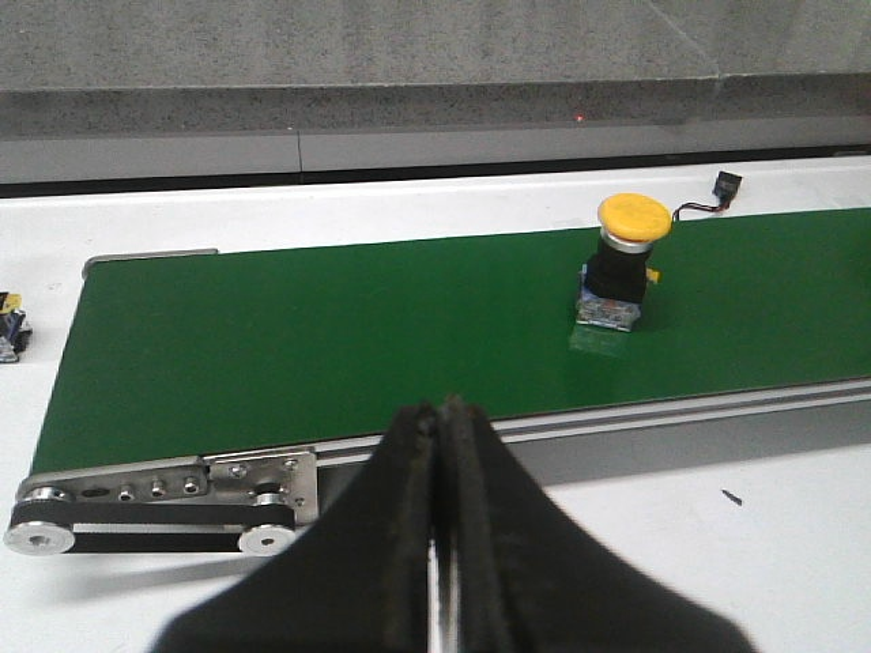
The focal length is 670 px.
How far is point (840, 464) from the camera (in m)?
0.412
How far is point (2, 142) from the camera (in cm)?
52.8
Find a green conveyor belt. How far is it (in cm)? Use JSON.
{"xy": [198, 354], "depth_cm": 35.9}
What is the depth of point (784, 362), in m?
0.376
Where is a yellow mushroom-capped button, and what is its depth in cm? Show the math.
Location: (633, 216)
Opposite edges: (597, 213), (671, 220)
Size in pixels = √((671 - 597)² + (220 - 213)²) = 74 px
True size ≈ 3.7 cm
Distance from the camera = focal length × true size / size in pixels = 670 × 3.7 / 74 = 33.5 cm
